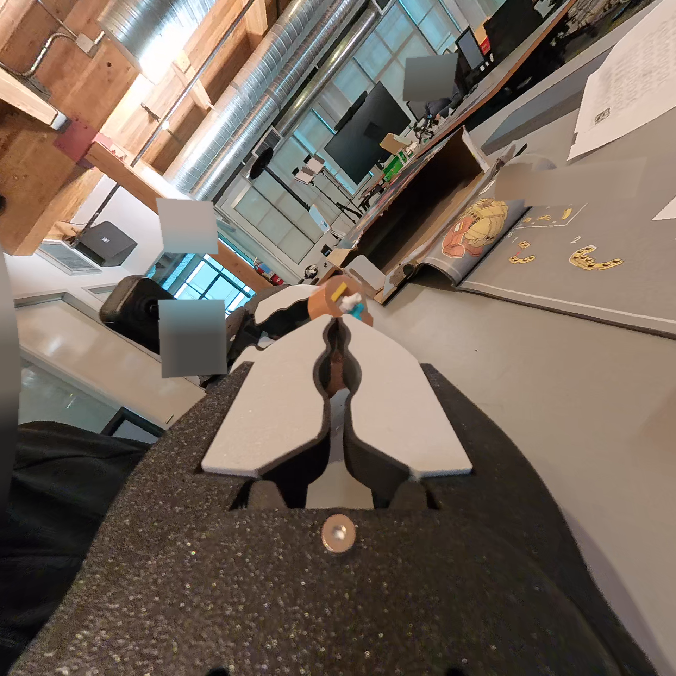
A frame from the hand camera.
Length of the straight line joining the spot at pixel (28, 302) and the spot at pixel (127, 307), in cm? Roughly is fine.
342 centimeters
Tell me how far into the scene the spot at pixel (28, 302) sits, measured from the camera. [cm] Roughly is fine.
246 centimeters
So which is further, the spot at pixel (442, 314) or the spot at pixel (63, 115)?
The spot at pixel (63, 115)
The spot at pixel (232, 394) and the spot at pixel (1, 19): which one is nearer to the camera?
The spot at pixel (232, 394)
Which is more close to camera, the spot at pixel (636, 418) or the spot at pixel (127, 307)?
The spot at pixel (636, 418)
